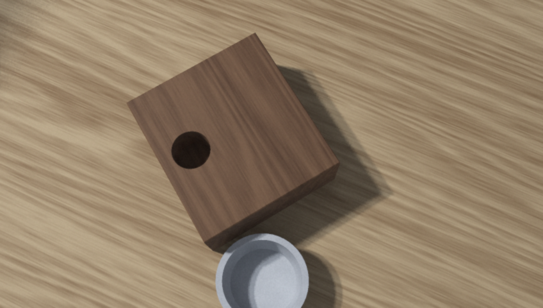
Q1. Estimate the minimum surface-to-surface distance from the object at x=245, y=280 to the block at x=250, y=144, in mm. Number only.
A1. 5

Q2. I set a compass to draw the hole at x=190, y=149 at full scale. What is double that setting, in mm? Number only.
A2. 21

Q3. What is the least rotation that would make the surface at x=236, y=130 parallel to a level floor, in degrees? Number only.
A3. 0

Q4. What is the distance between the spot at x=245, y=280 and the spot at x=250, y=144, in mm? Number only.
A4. 76

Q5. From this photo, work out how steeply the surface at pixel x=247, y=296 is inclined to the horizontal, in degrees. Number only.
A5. 0

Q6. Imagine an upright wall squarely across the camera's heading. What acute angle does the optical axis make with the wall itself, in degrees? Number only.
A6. 16

